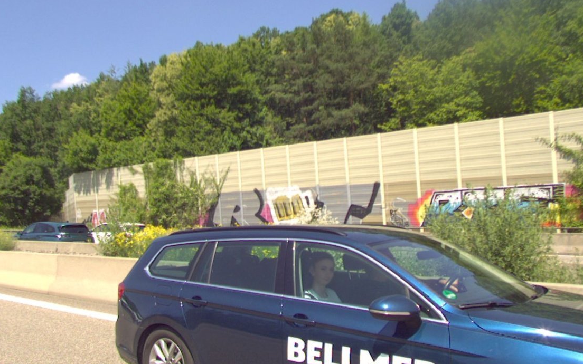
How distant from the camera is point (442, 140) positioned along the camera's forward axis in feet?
86.9

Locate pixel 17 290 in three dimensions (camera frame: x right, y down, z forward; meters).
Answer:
(-6.21, 2.37, 11.31)

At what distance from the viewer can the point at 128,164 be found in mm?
41754

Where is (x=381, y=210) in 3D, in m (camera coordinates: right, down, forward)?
(4.67, 1.49, 28.33)

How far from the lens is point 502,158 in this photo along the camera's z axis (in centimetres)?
2484

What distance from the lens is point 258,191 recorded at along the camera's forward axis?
3342 cm

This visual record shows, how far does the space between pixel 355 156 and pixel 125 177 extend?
21506 millimetres

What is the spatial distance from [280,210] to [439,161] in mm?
10096

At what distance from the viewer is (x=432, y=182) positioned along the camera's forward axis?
26.7m

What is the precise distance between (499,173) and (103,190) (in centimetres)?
3251

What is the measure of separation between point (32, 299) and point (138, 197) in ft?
106

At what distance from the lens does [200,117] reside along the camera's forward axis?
130 ft

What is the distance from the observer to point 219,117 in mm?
39827

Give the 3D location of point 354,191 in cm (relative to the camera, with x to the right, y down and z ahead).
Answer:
(341, 51, 2934)

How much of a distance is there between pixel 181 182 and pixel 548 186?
23561mm

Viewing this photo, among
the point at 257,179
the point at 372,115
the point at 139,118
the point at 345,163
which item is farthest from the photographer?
the point at 372,115

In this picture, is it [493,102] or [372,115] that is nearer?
[493,102]

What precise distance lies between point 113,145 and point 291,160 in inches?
814

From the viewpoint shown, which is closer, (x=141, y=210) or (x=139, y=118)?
(x=141, y=210)

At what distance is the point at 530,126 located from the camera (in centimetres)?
2422

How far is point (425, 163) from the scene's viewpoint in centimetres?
2696

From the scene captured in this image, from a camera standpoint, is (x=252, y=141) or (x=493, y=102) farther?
(x=252, y=141)

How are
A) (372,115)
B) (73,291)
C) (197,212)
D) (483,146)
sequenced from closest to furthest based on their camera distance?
(73,291)
(483,146)
(197,212)
(372,115)
